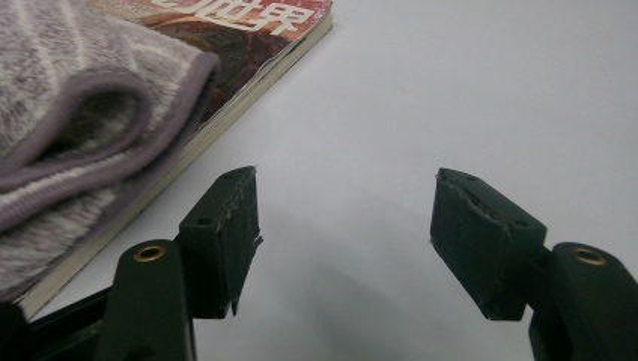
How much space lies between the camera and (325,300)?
12.1 centimetres

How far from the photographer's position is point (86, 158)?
11.8 cm

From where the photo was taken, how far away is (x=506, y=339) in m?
0.115

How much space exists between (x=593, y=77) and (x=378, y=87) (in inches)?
5.81

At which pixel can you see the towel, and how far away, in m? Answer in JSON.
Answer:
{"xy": [68, 128], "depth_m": 0.117}

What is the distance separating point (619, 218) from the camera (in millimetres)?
148

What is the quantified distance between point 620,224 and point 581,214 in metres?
0.016

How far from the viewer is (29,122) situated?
0.107m

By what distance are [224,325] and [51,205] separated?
3.00 inches

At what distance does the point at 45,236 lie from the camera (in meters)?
0.117

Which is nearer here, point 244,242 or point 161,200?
point 244,242

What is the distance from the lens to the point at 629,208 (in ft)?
0.498

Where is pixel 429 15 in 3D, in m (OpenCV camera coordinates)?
(0.089, -0.132, 0.261)

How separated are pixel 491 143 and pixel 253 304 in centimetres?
14.5

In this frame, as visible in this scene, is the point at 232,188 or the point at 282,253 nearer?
the point at 232,188

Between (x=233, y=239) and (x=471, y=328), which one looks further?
(x=471, y=328)

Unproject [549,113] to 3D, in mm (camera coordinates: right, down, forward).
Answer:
(137, -39, 192)

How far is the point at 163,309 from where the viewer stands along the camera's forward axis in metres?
0.052
